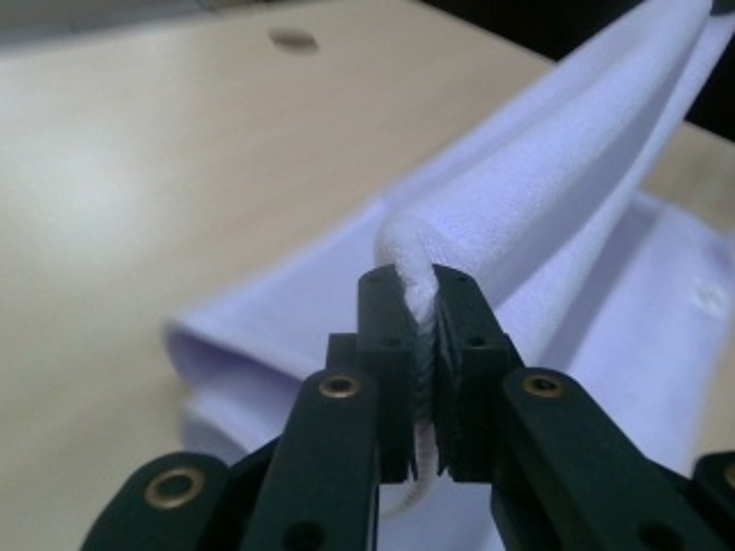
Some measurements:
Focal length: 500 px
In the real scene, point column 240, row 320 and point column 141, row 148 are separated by 17.0 centimeters, point to point.
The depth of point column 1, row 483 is 18.2 centimeters.
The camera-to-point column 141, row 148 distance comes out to 33.9 centimeters.
